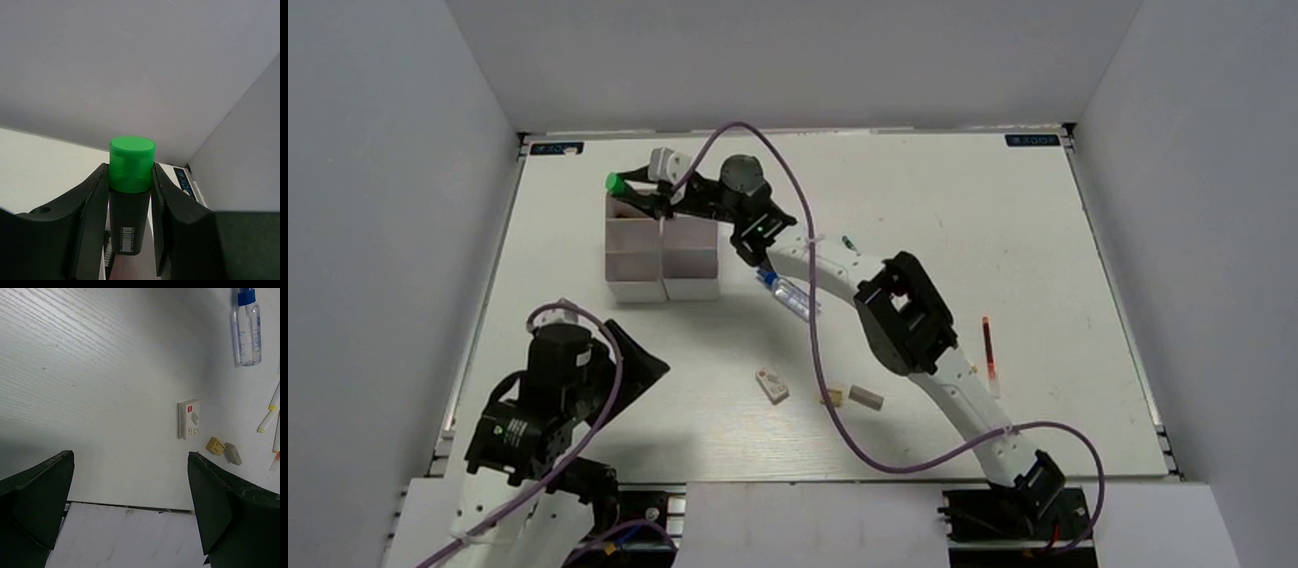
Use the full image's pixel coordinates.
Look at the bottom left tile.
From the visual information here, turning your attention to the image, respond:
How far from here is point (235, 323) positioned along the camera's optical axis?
350 millimetres

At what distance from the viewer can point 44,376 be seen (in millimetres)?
225

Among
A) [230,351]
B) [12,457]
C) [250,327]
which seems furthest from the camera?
[230,351]

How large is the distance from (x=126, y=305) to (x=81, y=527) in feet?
0.913

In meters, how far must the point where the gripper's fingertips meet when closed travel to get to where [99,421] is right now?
0.133

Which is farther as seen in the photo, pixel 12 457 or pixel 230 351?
pixel 230 351

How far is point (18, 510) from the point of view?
0.082m

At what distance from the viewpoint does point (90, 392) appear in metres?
0.256

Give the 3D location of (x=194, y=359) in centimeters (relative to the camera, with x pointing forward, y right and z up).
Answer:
(32.5, 7.6, 9.7)

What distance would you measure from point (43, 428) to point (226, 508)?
20.8 centimetres

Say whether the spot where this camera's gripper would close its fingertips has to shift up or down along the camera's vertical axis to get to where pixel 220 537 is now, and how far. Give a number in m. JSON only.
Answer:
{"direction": "down", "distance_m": 0.024}

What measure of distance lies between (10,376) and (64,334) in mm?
66

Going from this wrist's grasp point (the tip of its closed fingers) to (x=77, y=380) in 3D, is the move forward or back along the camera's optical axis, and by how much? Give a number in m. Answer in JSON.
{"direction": "forward", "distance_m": 0.095}

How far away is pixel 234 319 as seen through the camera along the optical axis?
1.136 ft

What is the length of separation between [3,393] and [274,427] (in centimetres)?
53.2

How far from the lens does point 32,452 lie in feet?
0.789

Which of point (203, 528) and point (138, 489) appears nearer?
point (203, 528)

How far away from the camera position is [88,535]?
1.025 feet

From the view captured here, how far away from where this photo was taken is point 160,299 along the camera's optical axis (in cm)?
27.0

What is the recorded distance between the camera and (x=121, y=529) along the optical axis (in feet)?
1.124

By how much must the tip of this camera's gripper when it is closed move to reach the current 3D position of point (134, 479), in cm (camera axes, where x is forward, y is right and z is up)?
(18.1, -0.1, -5.6)

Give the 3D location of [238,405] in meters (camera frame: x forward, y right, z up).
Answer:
(0.417, 0.180, 0.041)

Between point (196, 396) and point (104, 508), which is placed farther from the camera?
point (196, 396)

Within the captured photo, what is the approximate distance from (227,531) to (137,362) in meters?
0.230

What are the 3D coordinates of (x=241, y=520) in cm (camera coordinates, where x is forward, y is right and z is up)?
(7.1, 3.2, -2.9)

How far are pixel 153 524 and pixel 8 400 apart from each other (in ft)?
0.946

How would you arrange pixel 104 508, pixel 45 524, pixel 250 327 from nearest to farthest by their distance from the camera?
pixel 45 524
pixel 104 508
pixel 250 327
